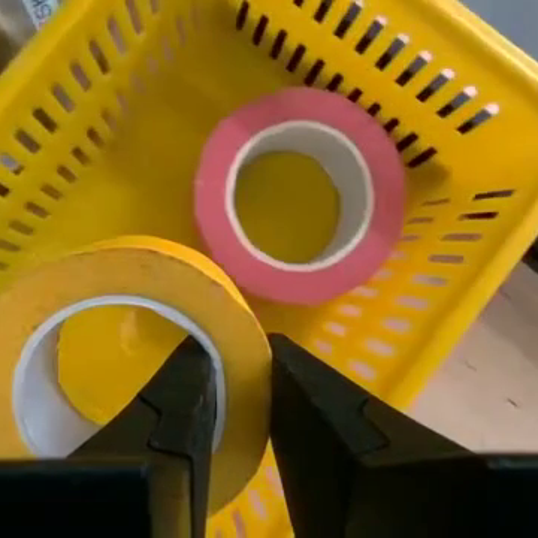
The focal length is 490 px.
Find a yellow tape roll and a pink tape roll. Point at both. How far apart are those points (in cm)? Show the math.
Yellow tape roll: pixel (133, 271), depth ≈ 8.7 cm
Pink tape roll: pixel (305, 121), depth ≈ 13.2 cm
Difference across the image ≈ 5.8 cm
Depth difference = 13.2 - 8.7 = 4.5 cm
Total distance = √(difference across the image² + depth difference²) = √(5.8² + 4.5²) = 7.3 cm
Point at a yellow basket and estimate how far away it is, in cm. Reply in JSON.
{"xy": [60, 172], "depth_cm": 14.4}
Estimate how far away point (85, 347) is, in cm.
15.5
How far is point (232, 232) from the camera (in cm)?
13.2
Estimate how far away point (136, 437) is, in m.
0.063
